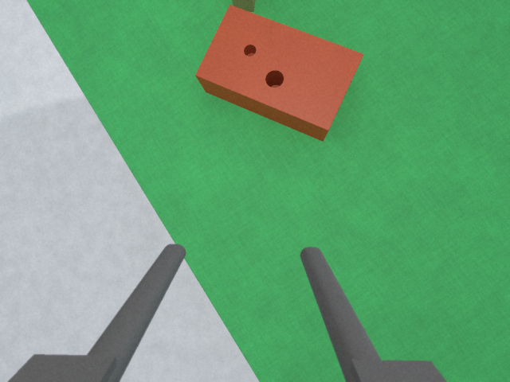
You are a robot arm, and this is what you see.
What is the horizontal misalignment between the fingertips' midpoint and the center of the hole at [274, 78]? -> ~18 centimeters
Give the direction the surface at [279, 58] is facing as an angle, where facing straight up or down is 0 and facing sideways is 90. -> ~0 degrees
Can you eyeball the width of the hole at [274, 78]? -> ~2 centimeters
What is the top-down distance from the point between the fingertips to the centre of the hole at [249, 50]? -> ~22 centimeters
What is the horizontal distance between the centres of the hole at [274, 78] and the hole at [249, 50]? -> ~5 centimeters
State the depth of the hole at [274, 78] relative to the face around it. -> ~4 centimeters
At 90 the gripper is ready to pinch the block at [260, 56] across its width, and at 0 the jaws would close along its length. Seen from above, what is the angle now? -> ~24 degrees
